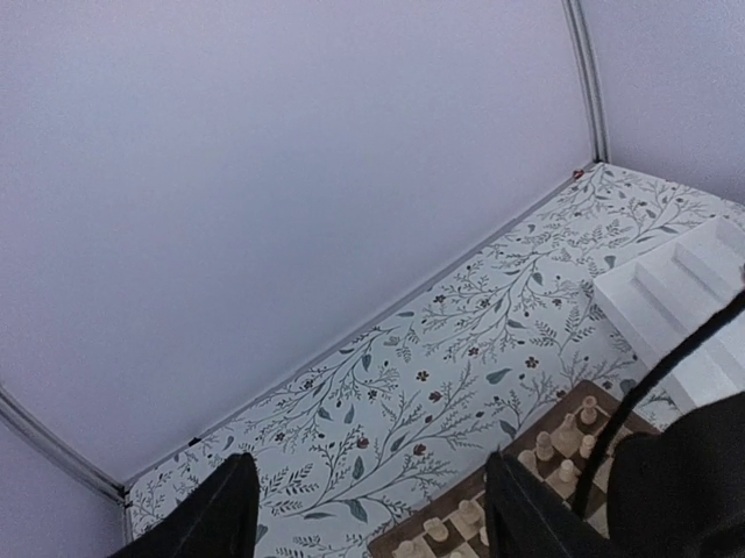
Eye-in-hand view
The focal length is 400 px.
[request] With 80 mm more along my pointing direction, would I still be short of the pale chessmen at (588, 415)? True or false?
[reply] True.
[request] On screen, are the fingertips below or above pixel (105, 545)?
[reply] Above.
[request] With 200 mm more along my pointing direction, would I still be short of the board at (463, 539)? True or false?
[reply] False.
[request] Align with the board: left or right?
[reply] right
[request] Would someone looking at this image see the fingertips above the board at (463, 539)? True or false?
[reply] True.
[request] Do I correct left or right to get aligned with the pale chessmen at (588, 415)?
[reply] right
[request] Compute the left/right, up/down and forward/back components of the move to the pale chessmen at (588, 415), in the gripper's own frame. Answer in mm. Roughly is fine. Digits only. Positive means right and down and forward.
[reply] 216, 184, 181
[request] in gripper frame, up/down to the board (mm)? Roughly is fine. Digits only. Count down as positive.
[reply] 260
